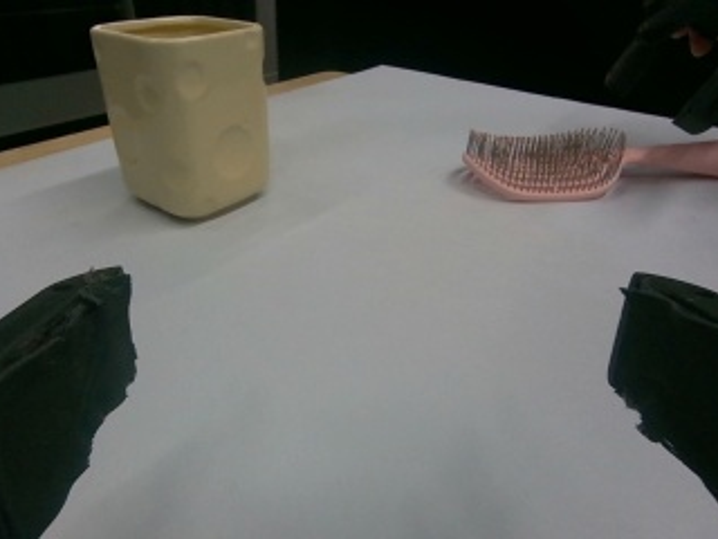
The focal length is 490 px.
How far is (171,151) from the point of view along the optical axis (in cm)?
27.8

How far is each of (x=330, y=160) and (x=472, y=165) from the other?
0.381 feet

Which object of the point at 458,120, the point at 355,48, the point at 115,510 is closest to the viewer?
the point at 115,510

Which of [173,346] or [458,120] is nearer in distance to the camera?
[173,346]

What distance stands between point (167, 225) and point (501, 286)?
0.681ft

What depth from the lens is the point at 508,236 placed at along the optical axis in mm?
318

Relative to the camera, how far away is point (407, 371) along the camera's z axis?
0.21 metres

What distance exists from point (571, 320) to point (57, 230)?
0.996 ft

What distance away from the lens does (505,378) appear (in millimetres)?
215

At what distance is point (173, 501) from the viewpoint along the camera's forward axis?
0.16 meters

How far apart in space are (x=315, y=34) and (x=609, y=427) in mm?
1511

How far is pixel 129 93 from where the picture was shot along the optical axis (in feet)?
0.89

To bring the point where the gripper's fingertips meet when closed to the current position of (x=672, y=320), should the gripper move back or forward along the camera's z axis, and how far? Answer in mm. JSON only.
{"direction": "back", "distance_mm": 36}

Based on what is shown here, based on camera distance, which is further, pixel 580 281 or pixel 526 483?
pixel 580 281

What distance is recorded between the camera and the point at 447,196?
36.4 centimetres

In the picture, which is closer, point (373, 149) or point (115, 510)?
point (115, 510)

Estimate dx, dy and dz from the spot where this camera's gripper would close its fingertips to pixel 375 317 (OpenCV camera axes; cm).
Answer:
(0.6, 1.6, 12.9)

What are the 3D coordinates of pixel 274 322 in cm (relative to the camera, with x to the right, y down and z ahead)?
(-4.1, 2.6, 23.5)

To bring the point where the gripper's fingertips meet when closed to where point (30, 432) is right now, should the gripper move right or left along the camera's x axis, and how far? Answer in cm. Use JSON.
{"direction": "left", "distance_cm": 4.5}

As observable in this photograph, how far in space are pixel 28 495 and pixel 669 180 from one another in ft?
1.53

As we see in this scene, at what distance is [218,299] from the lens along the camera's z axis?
0.25m

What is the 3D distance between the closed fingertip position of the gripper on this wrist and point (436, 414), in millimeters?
100

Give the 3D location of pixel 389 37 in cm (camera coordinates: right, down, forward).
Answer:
(8.0, -62.8, 132.2)

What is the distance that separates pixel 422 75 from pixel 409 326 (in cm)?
53.2

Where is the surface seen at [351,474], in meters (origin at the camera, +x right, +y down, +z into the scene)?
(-0.003, 0.072, 0.171)

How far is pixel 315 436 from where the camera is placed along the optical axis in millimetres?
183

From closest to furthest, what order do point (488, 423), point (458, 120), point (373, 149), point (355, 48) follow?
point (488, 423) < point (373, 149) < point (458, 120) < point (355, 48)
